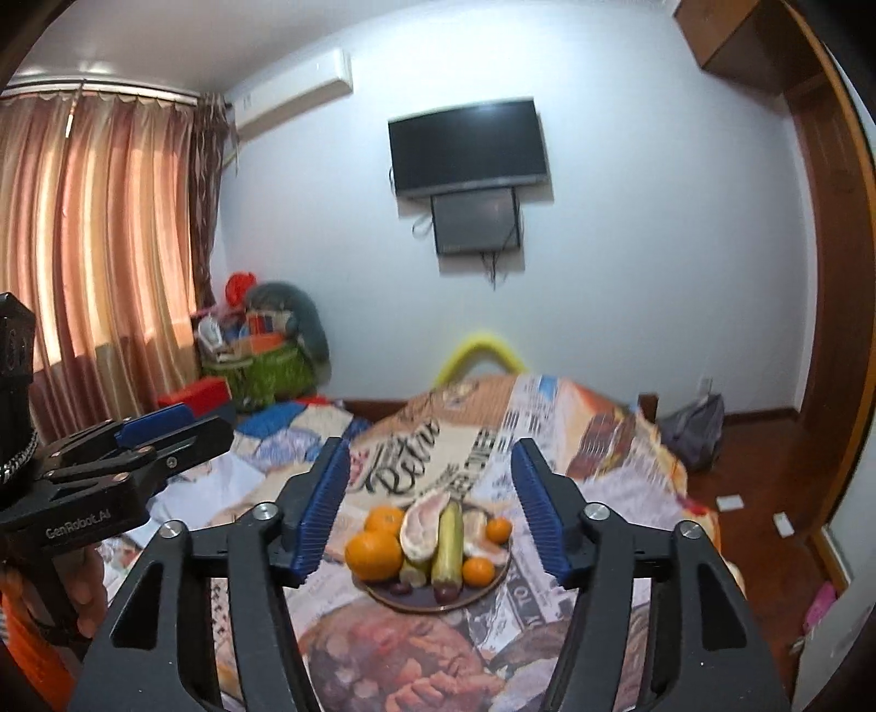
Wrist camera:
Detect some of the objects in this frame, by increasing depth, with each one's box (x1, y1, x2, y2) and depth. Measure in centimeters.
- dark round plate: [362, 503, 512, 614], 31.6 cm
- green cucumber: [431, 500, 464, 605], 31.8 cm
- orange fruit: [462, 557, 495, 588], 32.0 cm
- orange fruit: [344, 531, 404, 582], 32.5 cm
- peeled pomelo: [400, 491, 450, 564], 36.3 cm
- peeled pomelo: [463, 509, 509, 567], 37.4 cm
- orange fruit: [485, 517, 512, 545], 37.7 cm
- orange fruit: [364, 506, 405, 538], 40.3 cm
- gray plastic bag: [657, 394, 725, 472], 112.1 cm
- flat-screen television: [389, 99, 548, 197], 128.5 cm
- striped curtain: [189, 94, 229, 309], 152.1 cm
- green bag: [203, 343, 316, 412], 159.0 cm

